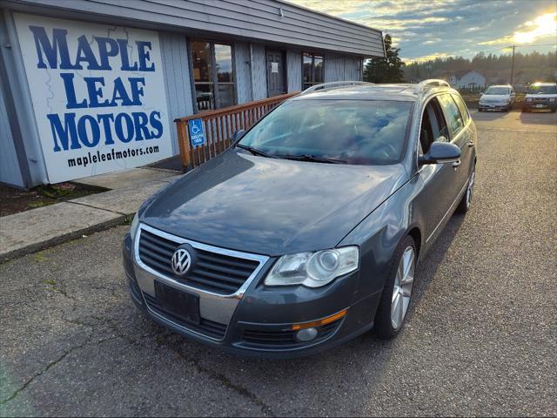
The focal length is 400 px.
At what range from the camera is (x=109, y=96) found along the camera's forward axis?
23.5 ft

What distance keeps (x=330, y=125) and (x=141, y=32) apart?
578 centimetres

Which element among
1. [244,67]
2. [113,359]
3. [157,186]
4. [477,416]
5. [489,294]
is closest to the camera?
[477,416]

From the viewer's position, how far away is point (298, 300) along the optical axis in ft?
6.65

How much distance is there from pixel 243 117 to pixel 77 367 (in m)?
6.46

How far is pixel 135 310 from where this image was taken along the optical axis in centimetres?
303

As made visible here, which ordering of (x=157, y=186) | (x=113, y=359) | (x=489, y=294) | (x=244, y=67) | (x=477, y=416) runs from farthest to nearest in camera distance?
(x=244, y=67), (x=157, y=186), (x=489, y=294), (x=113, y=359), (x=477, y=416)

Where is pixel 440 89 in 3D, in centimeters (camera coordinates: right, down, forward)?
(178, -131, 438)

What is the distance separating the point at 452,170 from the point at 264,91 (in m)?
8.28

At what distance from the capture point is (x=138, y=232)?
8.46ft

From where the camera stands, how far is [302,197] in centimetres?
254

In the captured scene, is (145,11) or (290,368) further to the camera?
(145,11)

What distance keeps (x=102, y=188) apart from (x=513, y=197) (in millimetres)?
6283

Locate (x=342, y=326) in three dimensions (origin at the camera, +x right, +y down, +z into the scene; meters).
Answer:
(0.35, 0.64, 2.18)

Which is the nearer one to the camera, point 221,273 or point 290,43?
point 221,273

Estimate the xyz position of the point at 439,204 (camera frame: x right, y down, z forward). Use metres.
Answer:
(1.37, -0.04, 3.41)

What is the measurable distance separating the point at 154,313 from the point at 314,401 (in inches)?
42.2

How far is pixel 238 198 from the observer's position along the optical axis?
8.50ft

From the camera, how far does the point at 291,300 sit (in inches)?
79.7

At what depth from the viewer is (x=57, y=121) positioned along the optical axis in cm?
642

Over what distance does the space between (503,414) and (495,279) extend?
1.61 m

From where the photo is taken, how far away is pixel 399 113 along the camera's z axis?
3.40 meters

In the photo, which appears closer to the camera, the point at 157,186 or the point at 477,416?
the point at 477,416
